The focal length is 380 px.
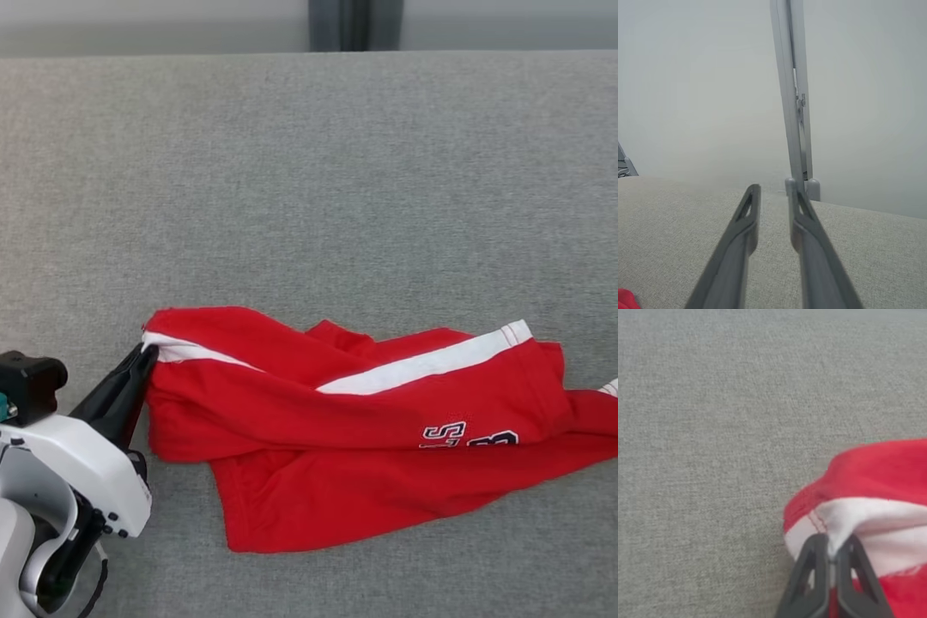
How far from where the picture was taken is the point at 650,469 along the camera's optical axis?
0.172 metres

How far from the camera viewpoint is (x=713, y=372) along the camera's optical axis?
22.6cm

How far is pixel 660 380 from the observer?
21.7 centimetres

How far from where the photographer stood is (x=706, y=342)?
252 millimetres

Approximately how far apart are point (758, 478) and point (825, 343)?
13.8 centimetres

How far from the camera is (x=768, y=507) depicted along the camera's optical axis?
16.1 cm

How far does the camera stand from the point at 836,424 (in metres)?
0.201

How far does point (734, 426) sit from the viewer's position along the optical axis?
195 mm

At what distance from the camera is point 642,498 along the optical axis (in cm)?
16.1

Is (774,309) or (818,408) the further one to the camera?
(774,309)

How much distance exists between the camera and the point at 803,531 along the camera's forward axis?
0.361 ft

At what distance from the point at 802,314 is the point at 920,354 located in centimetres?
9.6

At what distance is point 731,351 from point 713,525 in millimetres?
130

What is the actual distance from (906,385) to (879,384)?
0.72 inches

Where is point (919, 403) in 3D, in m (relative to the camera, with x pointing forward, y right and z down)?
(0.224, 0.088, -0.037)

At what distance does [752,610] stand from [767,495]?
5.2 centimetres

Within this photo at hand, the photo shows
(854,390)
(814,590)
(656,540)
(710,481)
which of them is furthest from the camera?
(854,390)

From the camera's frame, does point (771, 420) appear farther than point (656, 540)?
Yes

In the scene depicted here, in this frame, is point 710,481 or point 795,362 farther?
point 795,362

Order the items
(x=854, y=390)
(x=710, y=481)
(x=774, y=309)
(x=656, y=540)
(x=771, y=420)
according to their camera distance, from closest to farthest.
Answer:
(x=656, y=540) → (x=710, y=481) → (x=771, y=420) → (x=854, y=390) → (x=774, y=309)

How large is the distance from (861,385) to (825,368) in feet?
0.084

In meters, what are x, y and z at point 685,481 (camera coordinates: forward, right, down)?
(0.168, -0.036, 0.008)

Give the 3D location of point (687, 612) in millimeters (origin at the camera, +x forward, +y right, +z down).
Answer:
(129, -29, 51)
